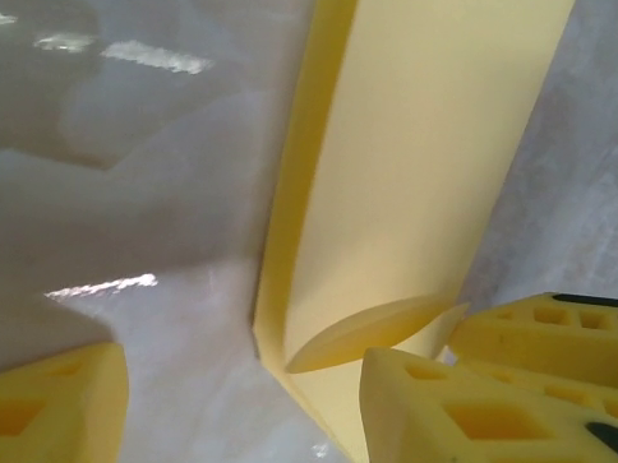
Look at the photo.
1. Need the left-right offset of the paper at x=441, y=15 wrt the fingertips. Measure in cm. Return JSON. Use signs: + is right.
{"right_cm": 4.5}
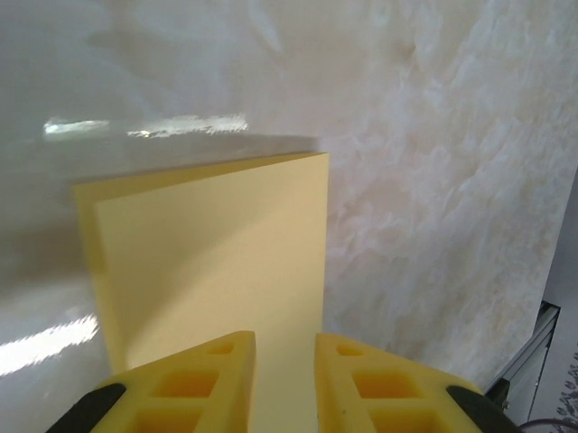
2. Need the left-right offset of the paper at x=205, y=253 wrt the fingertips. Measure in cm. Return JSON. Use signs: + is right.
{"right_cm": -2.5}
